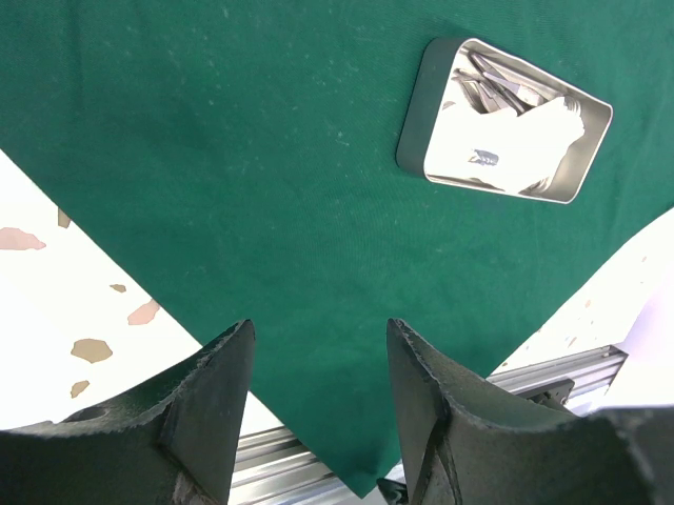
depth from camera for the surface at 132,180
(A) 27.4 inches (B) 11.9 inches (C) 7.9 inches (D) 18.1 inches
(C) 7.9 inches
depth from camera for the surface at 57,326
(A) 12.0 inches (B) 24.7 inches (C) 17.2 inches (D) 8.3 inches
(D) 8.3 inches
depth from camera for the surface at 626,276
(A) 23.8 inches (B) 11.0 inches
(A) 23.8 inches
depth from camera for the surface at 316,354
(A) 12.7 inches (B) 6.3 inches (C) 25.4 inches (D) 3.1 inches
(A) 12.7 inches
